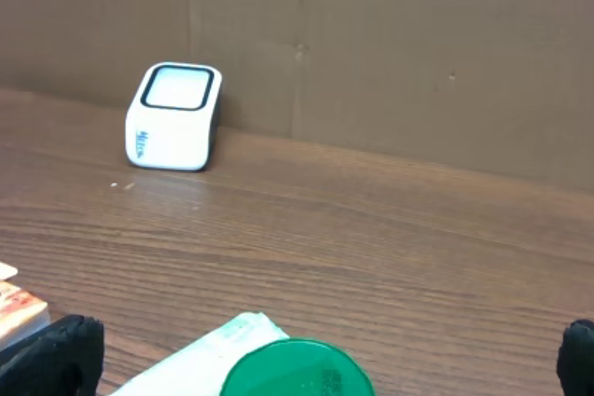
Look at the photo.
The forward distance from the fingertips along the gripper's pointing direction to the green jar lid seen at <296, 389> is 2.9 inches.
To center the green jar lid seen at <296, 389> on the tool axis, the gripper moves 0.6 inches to the left and 3.8 inches down.
